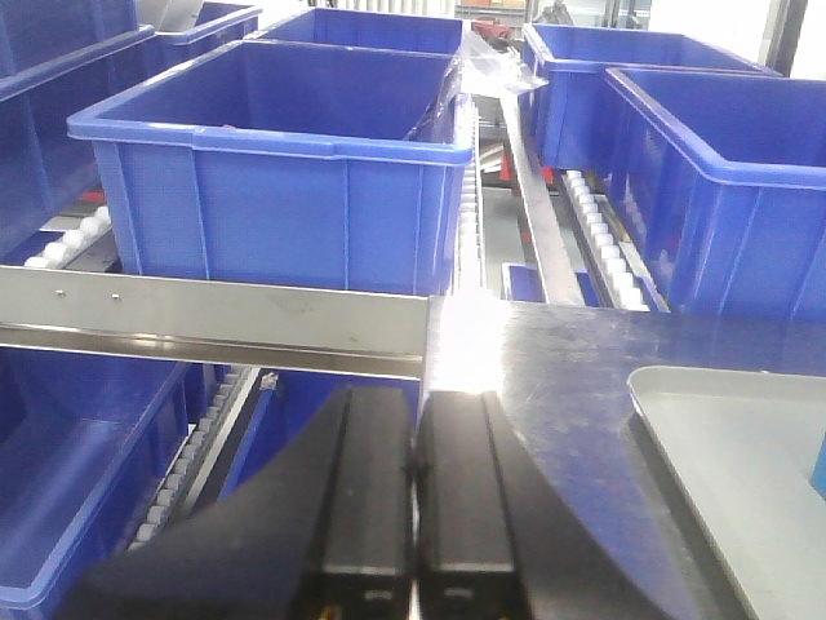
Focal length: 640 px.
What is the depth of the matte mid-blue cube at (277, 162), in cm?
54.9
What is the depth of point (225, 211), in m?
0.57
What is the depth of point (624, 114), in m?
0.83
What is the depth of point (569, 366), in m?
0.48
